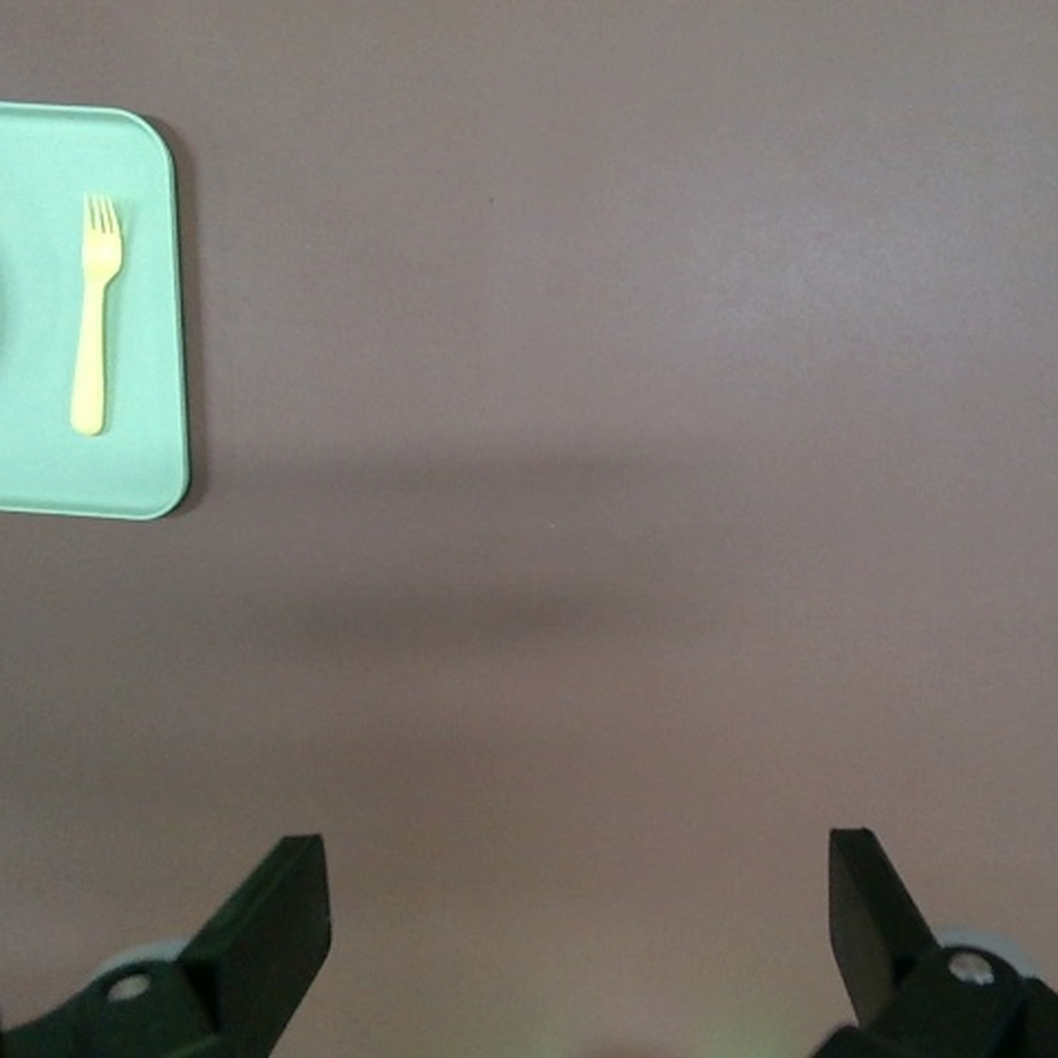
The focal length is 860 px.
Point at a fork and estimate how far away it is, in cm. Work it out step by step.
Position in the image: (93, 309)
Opposite edges: (89, 435), (105, 198)
Size in pixels = √((105 − 89)² + (435 − 198)²) = 238 px
Real size ≈ 15.8 cm
Distance = focal length × real size ÷ size in pixels = 860 × 15.8 ÷ 238 = 57.1 cm
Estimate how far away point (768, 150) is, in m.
0.530
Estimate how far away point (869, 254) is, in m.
0.540
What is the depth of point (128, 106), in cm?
54.5
